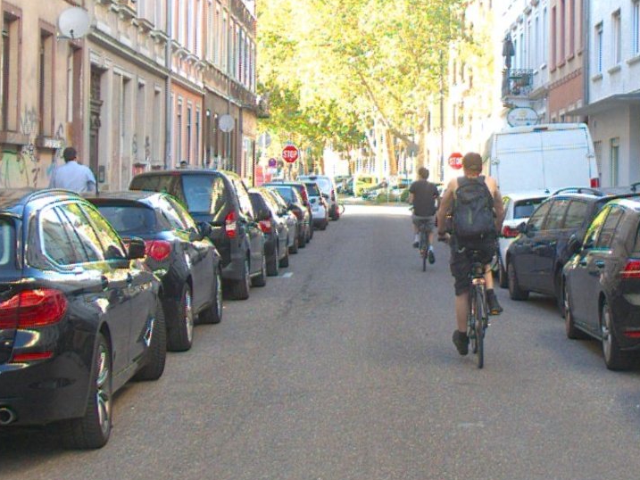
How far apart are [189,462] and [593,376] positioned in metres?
4.70

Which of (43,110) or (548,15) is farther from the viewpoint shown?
(548,15)

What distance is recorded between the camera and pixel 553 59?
1897 inches

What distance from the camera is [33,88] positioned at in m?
25.0

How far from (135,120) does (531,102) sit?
22961 mm

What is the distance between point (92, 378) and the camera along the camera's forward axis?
803 centimetres

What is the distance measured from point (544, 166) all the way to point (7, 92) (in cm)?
953

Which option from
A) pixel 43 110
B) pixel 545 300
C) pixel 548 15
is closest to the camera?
pixel 545 300

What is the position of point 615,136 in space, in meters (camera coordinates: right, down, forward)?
(7.44, -2.48, 35.87)

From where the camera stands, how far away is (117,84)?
108ft

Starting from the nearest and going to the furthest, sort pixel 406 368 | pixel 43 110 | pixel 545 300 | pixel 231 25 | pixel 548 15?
pixel 406 368, pixel 545 300, pixel 43 110, pixel 548 15, pixel 231 25

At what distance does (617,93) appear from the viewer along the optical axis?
1395 inches

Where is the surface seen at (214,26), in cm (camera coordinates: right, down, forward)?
(-383, -741, 5234)

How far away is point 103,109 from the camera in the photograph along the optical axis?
3220 cm

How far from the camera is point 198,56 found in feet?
151

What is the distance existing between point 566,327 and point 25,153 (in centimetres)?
1155

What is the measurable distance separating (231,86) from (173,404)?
1898 inches

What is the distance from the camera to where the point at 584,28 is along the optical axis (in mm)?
41411

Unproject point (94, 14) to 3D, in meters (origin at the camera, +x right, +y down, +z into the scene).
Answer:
(-4.70, -4.49, 30.24)

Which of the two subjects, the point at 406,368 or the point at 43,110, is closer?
the point at 406,368

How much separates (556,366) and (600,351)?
135cm

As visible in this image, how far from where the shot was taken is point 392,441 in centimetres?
853

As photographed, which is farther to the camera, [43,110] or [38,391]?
[43,110]
